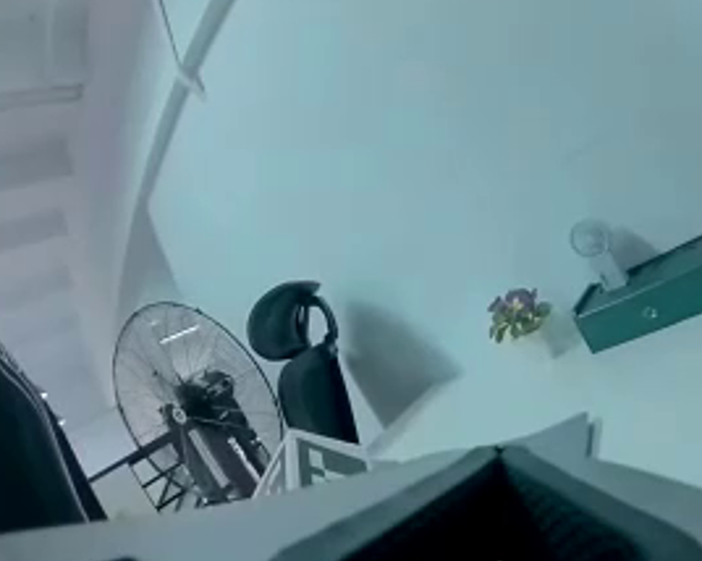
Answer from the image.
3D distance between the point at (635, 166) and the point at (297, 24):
0.92m
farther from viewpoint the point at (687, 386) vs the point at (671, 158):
the point at (671, 158)
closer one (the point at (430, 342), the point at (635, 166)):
the point at (635, 166)
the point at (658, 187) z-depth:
0.48m
